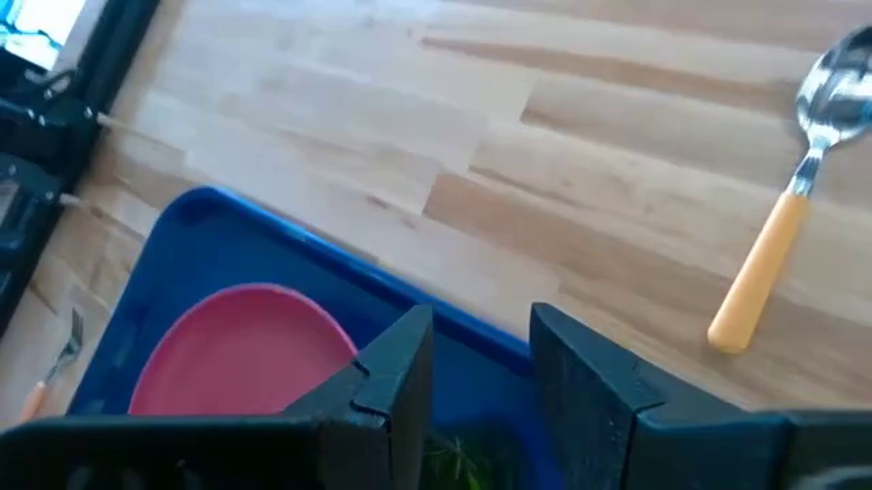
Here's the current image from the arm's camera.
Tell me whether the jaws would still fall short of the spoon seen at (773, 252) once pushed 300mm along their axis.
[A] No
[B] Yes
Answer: A
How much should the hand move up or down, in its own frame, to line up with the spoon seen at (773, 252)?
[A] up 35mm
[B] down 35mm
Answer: B
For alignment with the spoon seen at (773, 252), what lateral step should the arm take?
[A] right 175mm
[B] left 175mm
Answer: A
